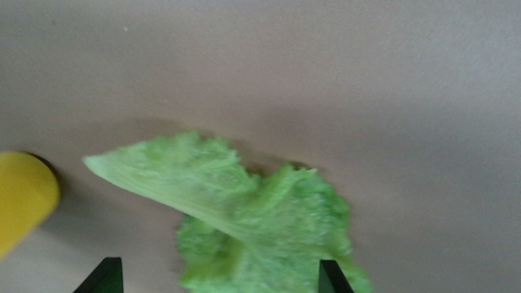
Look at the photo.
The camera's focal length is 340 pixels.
> To have a horizontal scan of the image reach the lettuce seen at (254, 237) before the yellow plastic squeeze bottle seen at (13, 192), should it begin at the left or right edge?
A) left
B) right
B) right
> To grab the yellow plastic squeeze bottle seen at (13, 192) from the side while staying clear of the lettuce seen at (254, 237), approach from its left or right side, camera's view?
A) left
B) right
A) left
> Which has less clearance from the photo's bottom edge, the lettuce seen at (254, 237) or the yellow plastic squeeze bottle seen at (13, 192)?
A) the lettuce
B) the yellow plastic squeeze bottle
A) the lettuce
